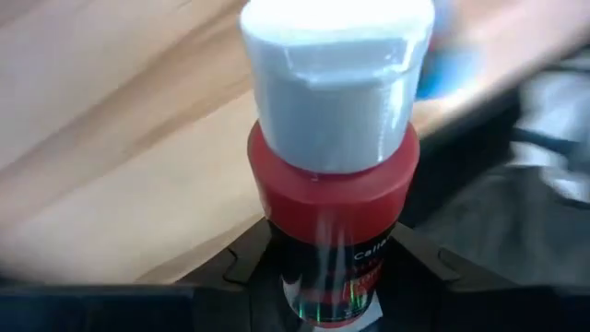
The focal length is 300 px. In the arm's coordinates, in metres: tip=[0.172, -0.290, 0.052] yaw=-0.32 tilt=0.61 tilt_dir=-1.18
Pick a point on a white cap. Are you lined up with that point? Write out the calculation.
White cap: pixel (336, 78)
Spot straight below the gripper: (325, 220)
Error right in the image ≈ -0.014 m (as if seen from straight overhead; perspective puts the point's pixel right of the landing spot)
Error up in the image ≈ 0.070 m
Image right, in the arm's axes = (cos(yaw), sin(yaw)) = (cos(-0.32), sin(-0.32)) = (0.949, -0.315)
Image up, in the arm's axes = (-sin(yaw), cos(yaw)) = (0.315, 0.949)
Move = error right · image right + error up · image up = -0.014 · (0.949, -0.315) + 0.070 · (0.315, 0.949) = (0.009, 0.071) m
New position = tip + move = (0.172, -0.290) + (0.009, 0.071) = (0.181, -0.219) m
Distance to move = √(0.009² + 0.071²) = 0.072 m
Lined up (within 0.02 m)? 0.072 ≥ 0.02, so no
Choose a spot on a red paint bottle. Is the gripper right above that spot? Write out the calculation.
Red paint bottle: pixel (332, 195)
Spot straight below the gripper: (325, 220)
Error right in the image ≈ -0.015 m (as if seen from straight overhead; perspective puts the point's pixel right of the landing spot)
Error up in the image ≈ 0.049 m
Image right, in the arm's axes = (cos(yaw), sin(yaw)) = (cos(-0.32), sin(-0.32)) = (0.949, -0.315)
Image up, in the arm's axes = (-sin(yaw), cos(yaw)) = (0.315, 0.949)
Move = error right · image right + error up · image up = -0.015 · (0.949, -0.315) + 0.049 · (0.315, 0.949) = (0.001, 0.051) m
New position = tip + move = (0.172, -0.290) + (0.001, 0.051) = (0.173, -0.239) m
Distance to move = √(0.001² + 0.051²) = 0.051 m
Lined up (within 0.02 m)? 0.051 ≥ 0.02, so no
